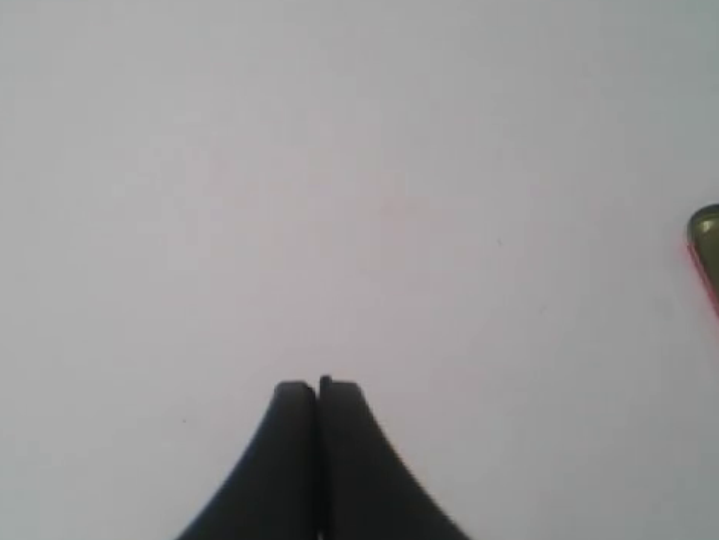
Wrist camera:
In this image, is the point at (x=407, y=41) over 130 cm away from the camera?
No.
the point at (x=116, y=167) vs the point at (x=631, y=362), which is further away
I think the point at (x=116, y=167).
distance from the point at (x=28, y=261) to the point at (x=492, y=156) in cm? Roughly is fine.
Roughly 29 cm in a straight line.
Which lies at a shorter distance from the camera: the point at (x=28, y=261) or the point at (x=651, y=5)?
The point at (x=28, y=261), by the look of it.
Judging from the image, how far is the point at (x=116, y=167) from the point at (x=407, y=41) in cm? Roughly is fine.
Best guess: 24 cm.
